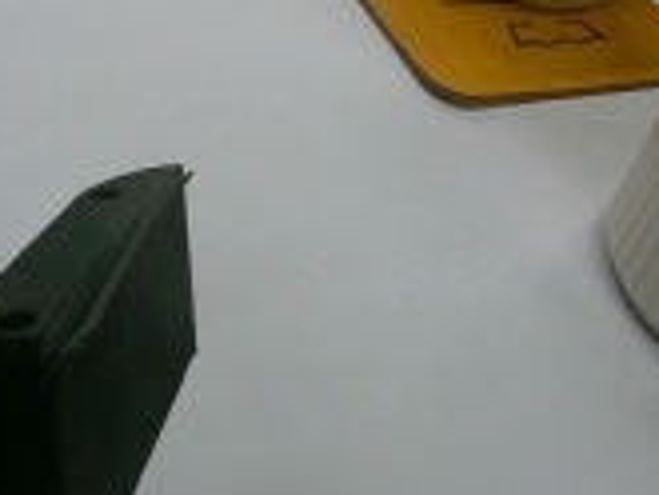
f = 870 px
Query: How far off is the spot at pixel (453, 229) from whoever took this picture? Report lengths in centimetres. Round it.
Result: approximately 23 centimetres
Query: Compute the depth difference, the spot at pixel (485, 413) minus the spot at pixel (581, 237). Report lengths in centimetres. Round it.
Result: approximately -5 centimetres
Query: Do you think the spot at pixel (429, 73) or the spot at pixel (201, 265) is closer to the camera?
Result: the spot at pixel (201, 265)
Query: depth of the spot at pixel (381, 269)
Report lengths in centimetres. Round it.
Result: approximately 22 centimetres
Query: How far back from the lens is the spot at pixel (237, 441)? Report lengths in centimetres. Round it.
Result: approximately 18 centimetres
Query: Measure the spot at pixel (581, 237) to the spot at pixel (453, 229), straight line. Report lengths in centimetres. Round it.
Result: approximately 4 centimetres
